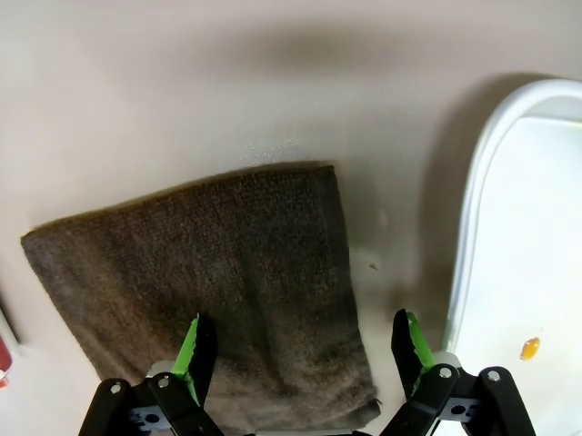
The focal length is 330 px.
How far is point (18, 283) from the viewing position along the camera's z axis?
16.2cm

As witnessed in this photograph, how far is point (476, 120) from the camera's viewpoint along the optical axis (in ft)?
0.39

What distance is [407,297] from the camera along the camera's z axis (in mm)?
150

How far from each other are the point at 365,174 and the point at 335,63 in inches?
1.82

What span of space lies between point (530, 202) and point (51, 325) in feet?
0.94

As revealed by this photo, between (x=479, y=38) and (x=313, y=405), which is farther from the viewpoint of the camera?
(x=313, y=405)

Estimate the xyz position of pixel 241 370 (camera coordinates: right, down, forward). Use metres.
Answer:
(-0.025, 0.074, 0.157)

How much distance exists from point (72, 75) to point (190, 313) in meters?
0.13

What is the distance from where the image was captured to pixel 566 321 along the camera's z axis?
0.502 ft

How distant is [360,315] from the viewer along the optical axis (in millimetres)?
155

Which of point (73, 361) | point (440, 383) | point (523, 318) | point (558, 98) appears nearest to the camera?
point (440, 383)

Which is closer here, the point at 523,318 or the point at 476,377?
the point at 476,377

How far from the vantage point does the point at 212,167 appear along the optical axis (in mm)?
133

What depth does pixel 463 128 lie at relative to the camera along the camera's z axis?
0.12 meters

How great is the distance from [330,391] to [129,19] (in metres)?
0.20

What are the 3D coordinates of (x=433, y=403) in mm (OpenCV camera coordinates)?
(38, 47, 73)

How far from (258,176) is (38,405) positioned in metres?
0.31

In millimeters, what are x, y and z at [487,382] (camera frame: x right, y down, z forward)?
(58, 47, 77)

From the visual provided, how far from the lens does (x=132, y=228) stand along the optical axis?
0.14 meters

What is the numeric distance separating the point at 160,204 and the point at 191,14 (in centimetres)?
8.1

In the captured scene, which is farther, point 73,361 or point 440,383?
point 73,361

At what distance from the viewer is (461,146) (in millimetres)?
125

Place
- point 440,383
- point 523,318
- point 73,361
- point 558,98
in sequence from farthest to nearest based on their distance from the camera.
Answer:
point 73,361
point 523,318
point 558,98
point 440,383
